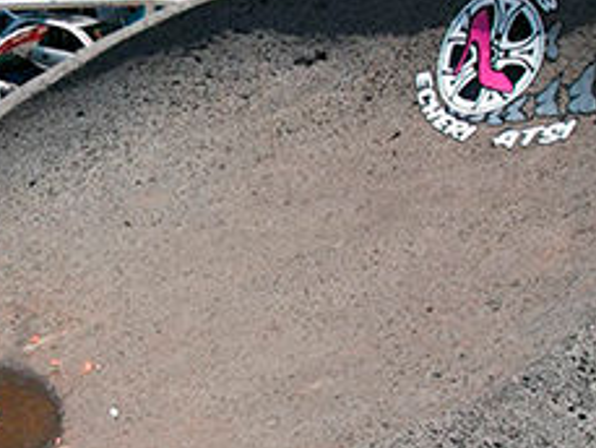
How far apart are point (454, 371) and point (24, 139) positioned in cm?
237

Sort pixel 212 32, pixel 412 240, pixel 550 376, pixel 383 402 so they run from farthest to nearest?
1. pixel 212 32
2. pixel 412 240
3. pixel 383 402
4. pixel 550 376

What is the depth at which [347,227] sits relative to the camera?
3999 mm

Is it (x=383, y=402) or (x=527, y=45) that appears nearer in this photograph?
(x=383, y=402)

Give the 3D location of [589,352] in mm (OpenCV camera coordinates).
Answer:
(566, 265, 2016)

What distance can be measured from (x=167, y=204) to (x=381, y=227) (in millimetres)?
974

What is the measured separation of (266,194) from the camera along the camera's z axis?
169 inches

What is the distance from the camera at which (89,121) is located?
4387mm

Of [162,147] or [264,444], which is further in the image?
[162,147]

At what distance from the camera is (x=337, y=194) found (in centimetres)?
419

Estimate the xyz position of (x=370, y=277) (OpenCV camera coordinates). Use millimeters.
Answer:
(262, 213, 3741)

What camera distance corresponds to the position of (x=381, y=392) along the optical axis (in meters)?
2.88

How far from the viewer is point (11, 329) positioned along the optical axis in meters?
3.66

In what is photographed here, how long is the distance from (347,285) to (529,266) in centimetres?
75

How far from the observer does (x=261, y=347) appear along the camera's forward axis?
11.7 ft

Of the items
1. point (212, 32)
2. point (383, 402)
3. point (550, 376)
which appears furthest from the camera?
point (212, 32)

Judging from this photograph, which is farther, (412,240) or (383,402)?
(412,240)

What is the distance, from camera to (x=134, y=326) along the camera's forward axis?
376cm

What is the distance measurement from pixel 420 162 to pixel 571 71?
66 centimetres

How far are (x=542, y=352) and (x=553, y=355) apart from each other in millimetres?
149

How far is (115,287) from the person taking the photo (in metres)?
3.92

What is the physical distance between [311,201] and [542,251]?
1.15 metres

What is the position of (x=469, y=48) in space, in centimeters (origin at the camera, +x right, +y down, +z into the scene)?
(70, -75, 434)
